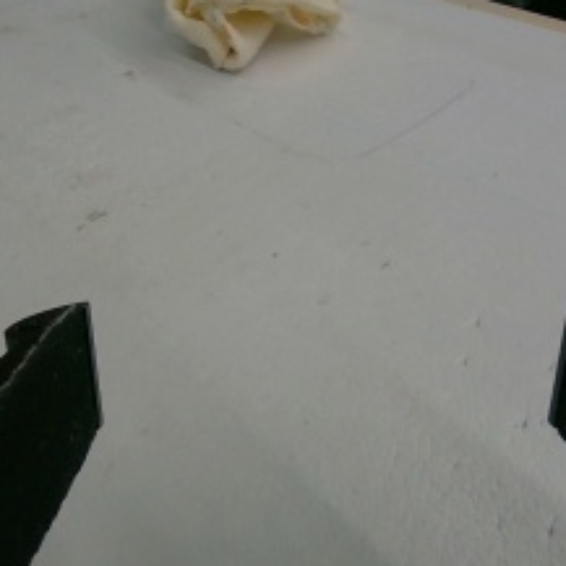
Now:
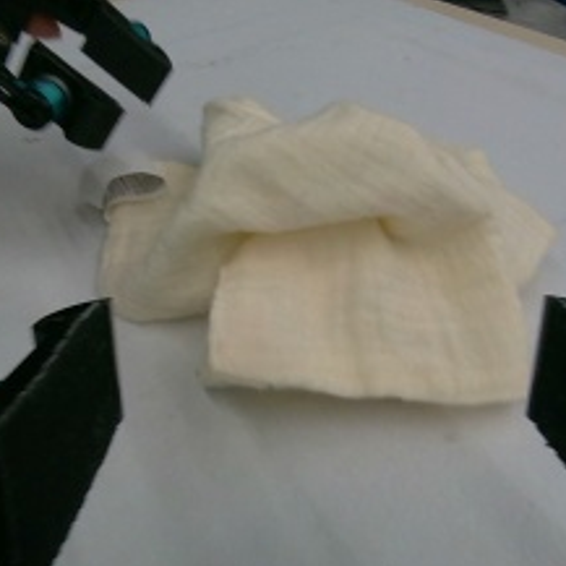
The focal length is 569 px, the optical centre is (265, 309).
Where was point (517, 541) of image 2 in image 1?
[383, 371]
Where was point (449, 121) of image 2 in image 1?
[317, 51]
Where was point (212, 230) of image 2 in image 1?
moved
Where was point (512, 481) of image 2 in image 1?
[378, 328]
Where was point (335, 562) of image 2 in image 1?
[226, 409]
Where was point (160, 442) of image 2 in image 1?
hidden
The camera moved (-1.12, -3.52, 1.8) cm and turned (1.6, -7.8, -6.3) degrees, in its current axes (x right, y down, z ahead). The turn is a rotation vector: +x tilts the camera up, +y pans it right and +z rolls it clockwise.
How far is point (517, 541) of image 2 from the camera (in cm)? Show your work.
Match in image 1: (383, 371)
Lens distortion: small
Corrected for the turn = (383, 371) rotated by (-1.6, 7.8, 6.3) degrees = (458, 407)
Disparity in y = 407 − 541 = -134 px
Pixels from centre = 407 − 309 = 98 px
Depth = (focal length × move down − pixels from centre × move ahead) ÷ disparity = (569 × (-3.52) − 98 × 1.8) ÷ (-134) = (-2002.88 − 176.4) ÷ (-134) = -2179.28 ÷ (-134) = 16.3 cm
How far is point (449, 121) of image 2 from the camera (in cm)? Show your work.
Match in image 1: (317, 51)
Lens distortion: small
Corrected for the turn = (317, 51) rotated by (-1.6, 7.8, 6.3) degrees = (423, 75)
Disparity in y = 75 − 121 = -46 px
Pixels from centre = 75 − 309 = -234 px
Depth = (focal length × move down − pixels from centre × move ahead) ÷ disparity = (569 × (-3.52) − (-234) × 1.8) ÷ (-46) = (-2002.88 − (-421.2)) ÷ (-46) = -1581.68 ÷ (-46) = 34.4 cm
